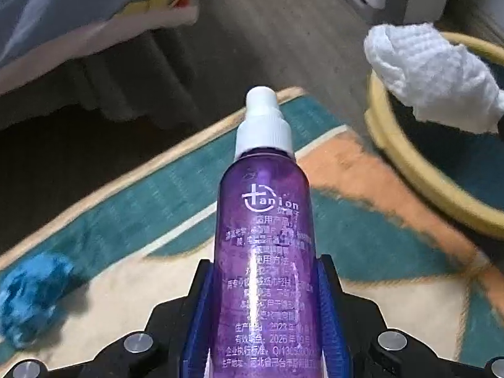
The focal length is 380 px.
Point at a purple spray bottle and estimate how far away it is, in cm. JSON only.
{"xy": [265, 341], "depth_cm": 8.7}
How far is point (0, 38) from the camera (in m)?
0.308
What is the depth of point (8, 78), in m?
0.344
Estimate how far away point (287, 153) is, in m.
0.133
